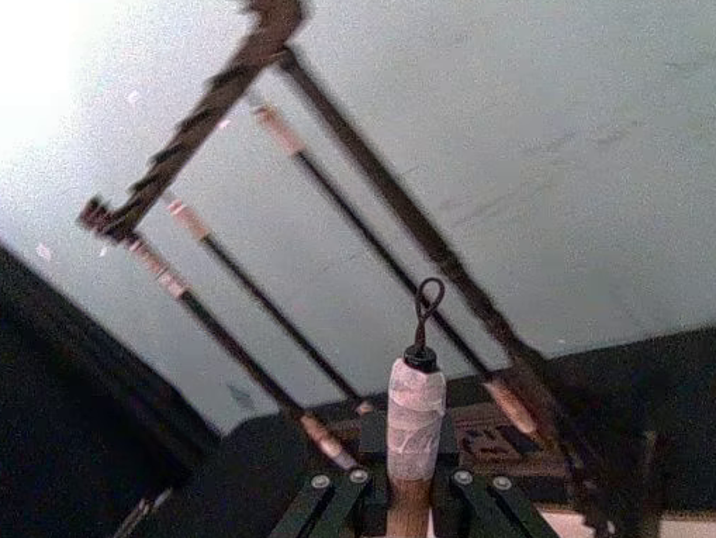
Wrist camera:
Tell me the distance between the camera and the spot at pixel (388,480).
14.3 cm

how far away is the spot at pixel (30,61) from the camera in this shot
63.0 cm

Depth reading at the spot at pixel (481,459)?
37.2 cm

From the camera, how far is the spot at pixel (442,483)?
14.0 cm

In terms of depth, which comes first from the camera: the spot at pixel (20,382) or the spot at pixel (540,59)?
the spot at pixel (540,59)

Please give distance of the spot at pixel (540,59) from the spot at pixel (30,61).
57.4 cm

Estimate how far from the lens the spot at pixel (394,11) is.
37.2 cm

Could you tell me how far apart the spot at pixel (394,11) and the spot at pixel (20,382) really are?
96.1 cm

